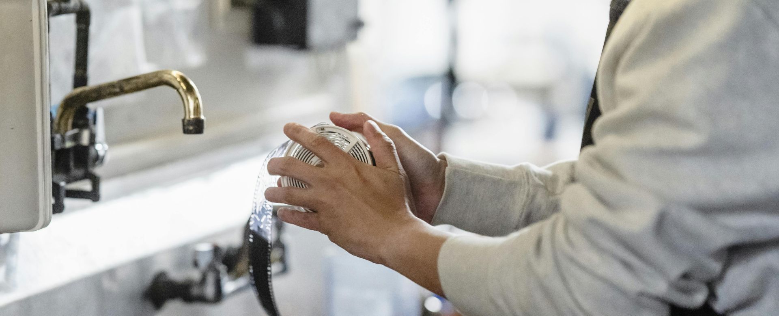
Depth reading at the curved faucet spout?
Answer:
The z-distance from the camera to the curved faucet spout is 1.24 m.
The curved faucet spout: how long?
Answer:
Along its longest axis, the curved faucet spout measures 0.17 m.
